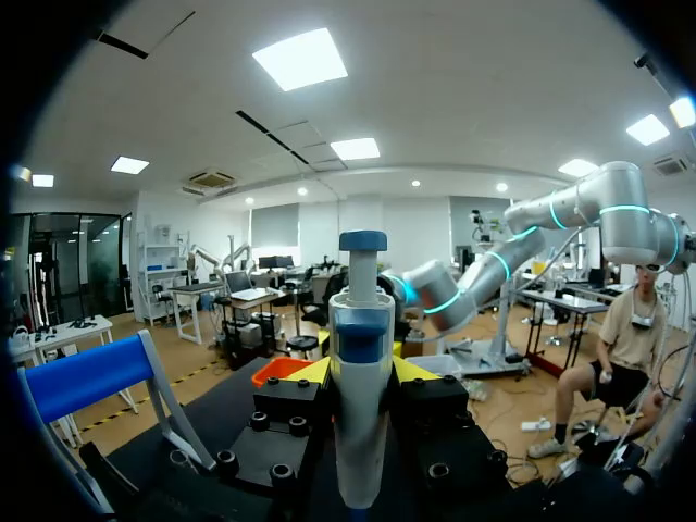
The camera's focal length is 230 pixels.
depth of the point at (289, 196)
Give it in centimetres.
489.8 cm or so.
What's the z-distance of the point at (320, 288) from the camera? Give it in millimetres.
Approximately 4121 mm.
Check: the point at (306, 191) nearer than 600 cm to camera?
yes
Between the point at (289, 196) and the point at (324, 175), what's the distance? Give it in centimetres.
About 149.4 cm, straight-line.
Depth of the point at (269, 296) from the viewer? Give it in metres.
Estimated at 2.209 m.
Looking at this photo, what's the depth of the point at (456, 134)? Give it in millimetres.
2304 mm.
